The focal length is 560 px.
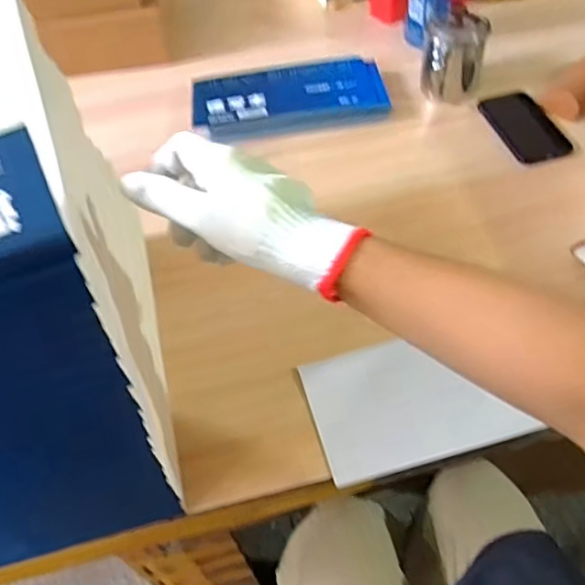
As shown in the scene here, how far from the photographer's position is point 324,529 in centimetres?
60.6

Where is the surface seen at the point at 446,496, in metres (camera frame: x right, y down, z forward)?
(0.187, 0.248, 0.652)

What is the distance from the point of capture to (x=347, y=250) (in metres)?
0.332

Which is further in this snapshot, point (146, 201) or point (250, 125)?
point (250, 125)

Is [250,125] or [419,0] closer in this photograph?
[250,125]

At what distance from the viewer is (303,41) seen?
1.083m

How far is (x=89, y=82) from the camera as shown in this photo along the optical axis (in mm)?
892

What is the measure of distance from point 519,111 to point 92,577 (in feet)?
4.055

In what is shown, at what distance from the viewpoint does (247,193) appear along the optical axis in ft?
1.168

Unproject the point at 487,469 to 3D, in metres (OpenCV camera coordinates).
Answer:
(0.240, 0.218, 0.665)

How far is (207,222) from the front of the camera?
13.90 inches

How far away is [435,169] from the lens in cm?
75.8

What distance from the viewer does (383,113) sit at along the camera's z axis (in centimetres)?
82.0

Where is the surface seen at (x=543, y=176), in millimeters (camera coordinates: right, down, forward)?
(325, -147, 739)

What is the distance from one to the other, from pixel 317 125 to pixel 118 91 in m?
0.304

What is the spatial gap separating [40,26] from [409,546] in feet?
3.129

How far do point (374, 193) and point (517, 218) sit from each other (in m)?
0.185

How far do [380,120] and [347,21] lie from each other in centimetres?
34.5

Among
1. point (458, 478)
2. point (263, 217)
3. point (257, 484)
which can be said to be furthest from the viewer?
point (458, 478)

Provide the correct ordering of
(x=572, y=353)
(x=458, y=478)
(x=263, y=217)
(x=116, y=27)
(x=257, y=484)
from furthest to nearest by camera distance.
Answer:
(x=116, y=27), (x=458, y=478), (x=257, y=484), (x=263, y=217), (x=572, y=353)

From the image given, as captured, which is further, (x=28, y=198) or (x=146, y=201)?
(x=146, y=201)

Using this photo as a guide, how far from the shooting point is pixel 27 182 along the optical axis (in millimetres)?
297

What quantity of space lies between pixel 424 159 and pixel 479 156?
2.84 inches
